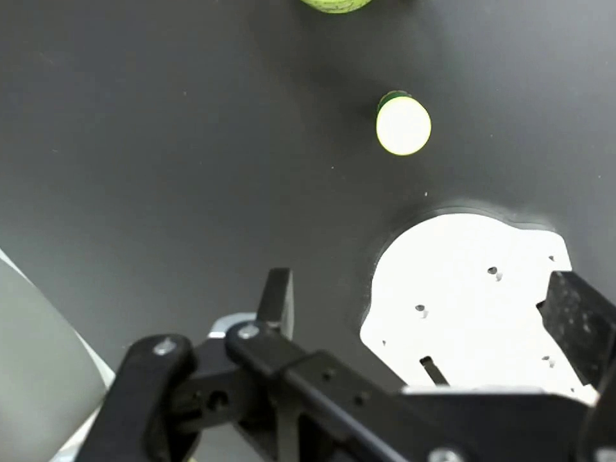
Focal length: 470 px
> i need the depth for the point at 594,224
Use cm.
38.2 cm.
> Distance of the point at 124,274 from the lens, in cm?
46.6 cm.
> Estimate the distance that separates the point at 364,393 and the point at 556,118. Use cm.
34.8 cm.
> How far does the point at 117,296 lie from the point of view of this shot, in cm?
47.7 cm.
